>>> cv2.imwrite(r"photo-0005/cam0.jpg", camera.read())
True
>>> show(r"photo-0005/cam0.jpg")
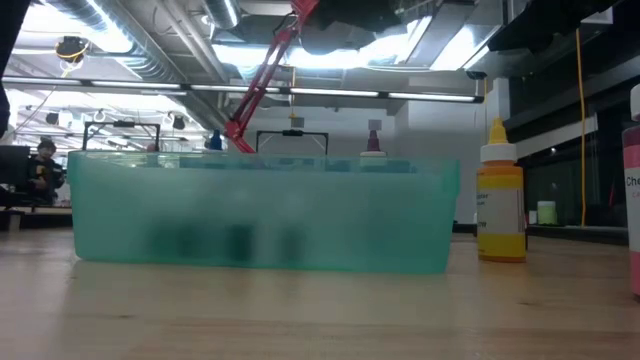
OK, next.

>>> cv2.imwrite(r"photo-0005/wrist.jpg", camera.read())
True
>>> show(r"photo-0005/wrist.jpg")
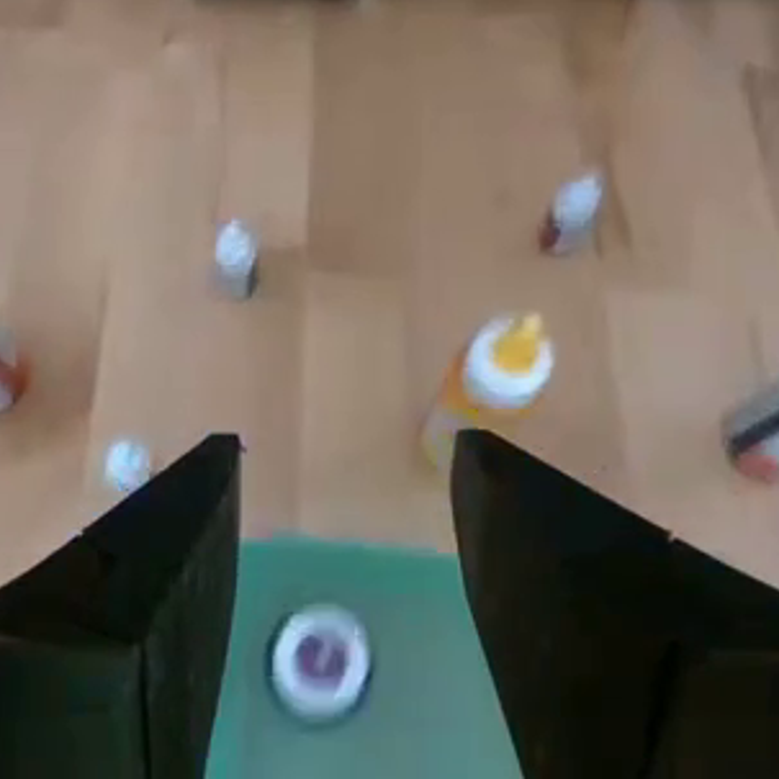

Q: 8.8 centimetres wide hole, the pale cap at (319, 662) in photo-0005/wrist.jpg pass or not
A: yes
